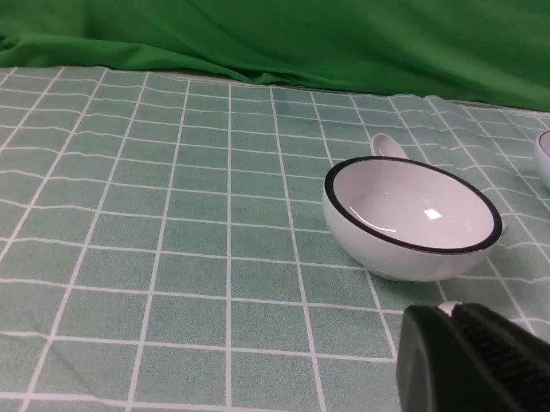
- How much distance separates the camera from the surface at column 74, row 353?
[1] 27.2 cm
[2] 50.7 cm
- 1
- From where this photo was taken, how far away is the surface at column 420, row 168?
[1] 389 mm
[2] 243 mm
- 1
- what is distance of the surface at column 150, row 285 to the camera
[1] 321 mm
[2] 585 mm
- 1
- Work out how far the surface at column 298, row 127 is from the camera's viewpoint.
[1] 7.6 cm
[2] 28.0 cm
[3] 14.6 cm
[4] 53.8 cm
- 4
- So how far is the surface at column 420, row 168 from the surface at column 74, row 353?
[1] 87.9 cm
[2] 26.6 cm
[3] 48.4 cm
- 2
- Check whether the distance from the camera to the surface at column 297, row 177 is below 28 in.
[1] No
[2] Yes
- 2
